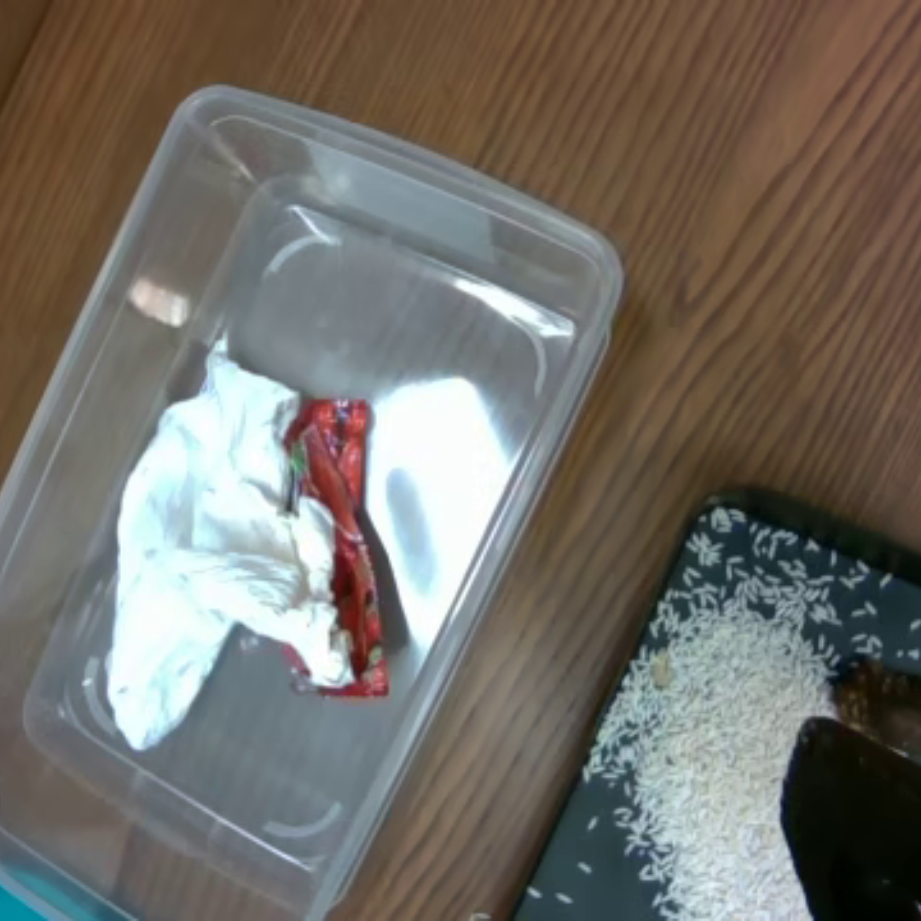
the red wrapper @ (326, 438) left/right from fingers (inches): left by 1.1
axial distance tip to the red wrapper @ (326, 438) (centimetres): 28.5
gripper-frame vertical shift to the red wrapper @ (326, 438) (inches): down by 3.2
